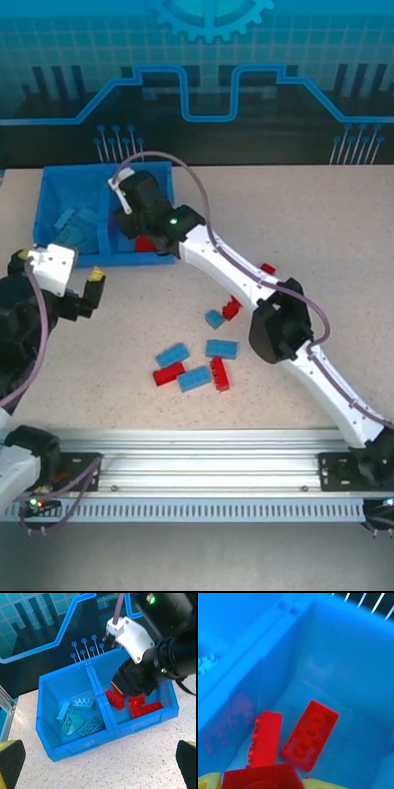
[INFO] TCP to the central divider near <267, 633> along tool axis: 100 mm
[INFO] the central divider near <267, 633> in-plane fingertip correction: 2 mm right, 42 mm up
